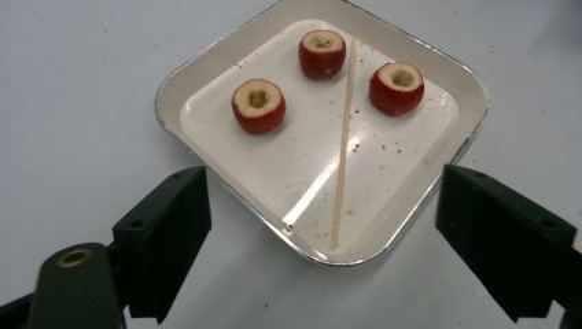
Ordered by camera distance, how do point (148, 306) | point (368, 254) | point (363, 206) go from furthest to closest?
point (363, 206)
point (368, 254)
point (148, 306)

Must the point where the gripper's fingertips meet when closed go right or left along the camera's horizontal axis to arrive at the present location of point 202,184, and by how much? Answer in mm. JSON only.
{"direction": "left", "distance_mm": 37}

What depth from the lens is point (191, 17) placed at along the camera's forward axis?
0.225 metres

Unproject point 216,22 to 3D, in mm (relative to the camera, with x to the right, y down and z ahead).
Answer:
(-56, -107, 222)

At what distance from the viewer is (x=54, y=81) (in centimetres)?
19.4

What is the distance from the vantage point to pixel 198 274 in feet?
0.456

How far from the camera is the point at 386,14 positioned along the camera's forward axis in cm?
23.0

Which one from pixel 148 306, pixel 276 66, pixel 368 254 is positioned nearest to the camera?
pixel 148 306

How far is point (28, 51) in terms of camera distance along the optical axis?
0.206 m

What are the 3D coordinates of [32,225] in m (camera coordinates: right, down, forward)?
(-0.131, 0.031, 0.149)

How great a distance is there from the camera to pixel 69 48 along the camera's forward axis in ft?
0.682

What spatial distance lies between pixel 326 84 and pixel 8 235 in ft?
0.619

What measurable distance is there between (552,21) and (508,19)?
3.3 centimetres

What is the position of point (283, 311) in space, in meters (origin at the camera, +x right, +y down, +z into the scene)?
(-0.004, 0.066, 0.132)

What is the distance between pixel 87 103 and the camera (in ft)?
0.609

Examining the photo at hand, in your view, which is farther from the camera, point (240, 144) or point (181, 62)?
point (181, 62)

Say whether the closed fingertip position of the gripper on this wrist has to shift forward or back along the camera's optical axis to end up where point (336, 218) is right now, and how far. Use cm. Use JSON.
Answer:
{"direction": "forward", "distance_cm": 3.6}

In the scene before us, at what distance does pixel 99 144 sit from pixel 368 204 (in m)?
0.156

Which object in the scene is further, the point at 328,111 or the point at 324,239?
the point at 328,111

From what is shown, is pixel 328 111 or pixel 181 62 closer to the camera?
pixel 328 111

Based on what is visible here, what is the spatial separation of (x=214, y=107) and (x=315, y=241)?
0.100 m

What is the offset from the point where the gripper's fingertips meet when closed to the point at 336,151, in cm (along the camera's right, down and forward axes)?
(1.6, -1.5, 5.4)

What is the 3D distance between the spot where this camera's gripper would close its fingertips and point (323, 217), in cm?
4.2

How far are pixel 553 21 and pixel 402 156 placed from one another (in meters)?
0.186

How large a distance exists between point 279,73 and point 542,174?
0.165m

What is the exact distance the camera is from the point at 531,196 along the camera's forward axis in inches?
6.27

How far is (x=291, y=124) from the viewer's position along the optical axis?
175 mm
